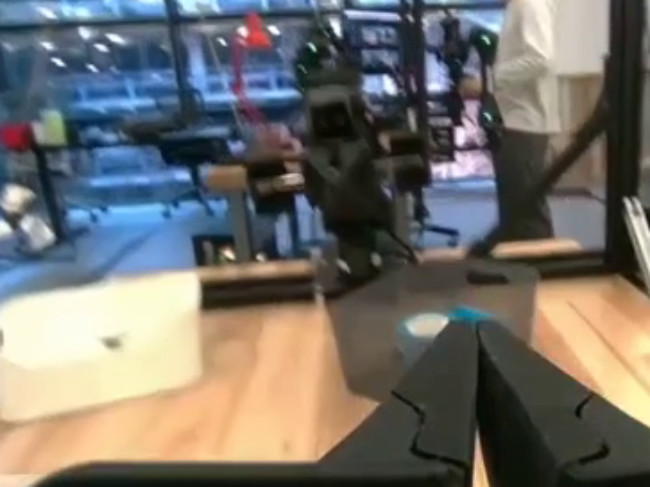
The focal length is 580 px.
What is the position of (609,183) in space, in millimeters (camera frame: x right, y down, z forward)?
(387, -82, 739)

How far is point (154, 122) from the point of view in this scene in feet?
14.964

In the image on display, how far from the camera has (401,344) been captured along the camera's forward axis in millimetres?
511

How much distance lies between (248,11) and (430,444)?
183.08 inches

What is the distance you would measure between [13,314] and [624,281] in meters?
0.726

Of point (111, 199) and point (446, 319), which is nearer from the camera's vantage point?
point (446, 319)

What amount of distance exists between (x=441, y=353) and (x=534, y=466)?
25 mm

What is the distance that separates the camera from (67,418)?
57.4cm

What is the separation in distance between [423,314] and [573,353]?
0.160 meters

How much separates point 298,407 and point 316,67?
370mm

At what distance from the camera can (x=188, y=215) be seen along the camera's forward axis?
186.79 inches

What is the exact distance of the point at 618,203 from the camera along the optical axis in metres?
0.738

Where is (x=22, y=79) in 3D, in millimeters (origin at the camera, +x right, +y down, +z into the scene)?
(-2140, -1179, 4571)

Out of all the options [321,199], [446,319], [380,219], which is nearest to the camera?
[446,319]

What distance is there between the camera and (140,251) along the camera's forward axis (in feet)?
13.371

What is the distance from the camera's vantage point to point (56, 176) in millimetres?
4667

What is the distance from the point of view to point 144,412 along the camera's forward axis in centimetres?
56.5

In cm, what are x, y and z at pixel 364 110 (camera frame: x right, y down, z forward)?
(4.3, -14.0, 61.4)

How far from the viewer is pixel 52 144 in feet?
15.077

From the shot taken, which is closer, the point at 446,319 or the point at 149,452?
the point at 149,452

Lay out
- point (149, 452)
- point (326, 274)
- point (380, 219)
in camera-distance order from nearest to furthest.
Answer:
point (149, 452) → point (380, 219) → point (326, 274)

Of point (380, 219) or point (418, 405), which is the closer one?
point (418, 405)

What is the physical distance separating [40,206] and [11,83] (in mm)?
907
